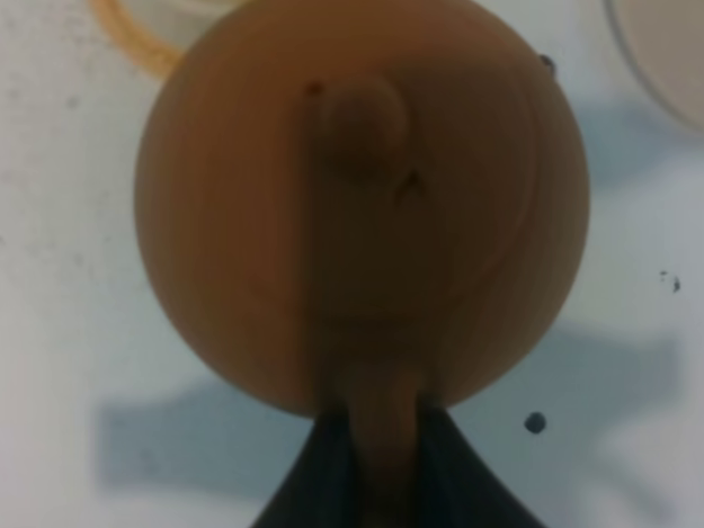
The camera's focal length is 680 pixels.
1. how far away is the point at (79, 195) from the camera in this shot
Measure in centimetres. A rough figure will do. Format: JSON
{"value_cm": 19}
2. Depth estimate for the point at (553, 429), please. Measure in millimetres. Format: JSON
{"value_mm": 230}
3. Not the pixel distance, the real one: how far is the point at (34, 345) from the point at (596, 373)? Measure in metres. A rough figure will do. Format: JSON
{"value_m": 0.18}
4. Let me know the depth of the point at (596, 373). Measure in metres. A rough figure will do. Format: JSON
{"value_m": 0.23}
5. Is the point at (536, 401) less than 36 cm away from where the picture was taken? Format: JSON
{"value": true}
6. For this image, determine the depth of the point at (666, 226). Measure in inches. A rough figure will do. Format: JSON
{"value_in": 10}
